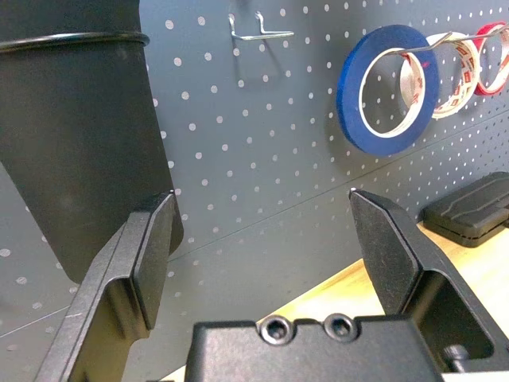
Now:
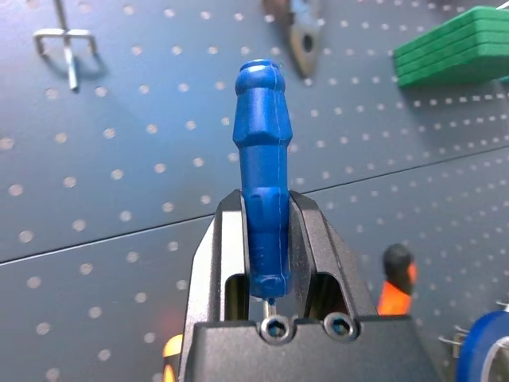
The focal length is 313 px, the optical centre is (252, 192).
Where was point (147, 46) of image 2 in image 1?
out of view
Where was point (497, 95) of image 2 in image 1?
out of view
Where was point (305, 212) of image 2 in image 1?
moved
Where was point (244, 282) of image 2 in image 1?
on the gripper
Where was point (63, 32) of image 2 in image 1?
out of view
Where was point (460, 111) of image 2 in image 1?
out of view
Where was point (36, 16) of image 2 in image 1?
out of view
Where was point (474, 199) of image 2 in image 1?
out of view
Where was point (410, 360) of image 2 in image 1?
on the gripper
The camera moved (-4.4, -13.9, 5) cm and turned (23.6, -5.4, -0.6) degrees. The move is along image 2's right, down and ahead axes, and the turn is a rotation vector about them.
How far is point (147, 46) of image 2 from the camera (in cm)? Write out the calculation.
In image 1: out of view, so can't triangulate
Estimated depth ~ 19.6 cm
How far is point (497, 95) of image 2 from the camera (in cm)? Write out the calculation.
In image 1: out of view, so can't triangulate
Estimated depth ~ 34.5 cm
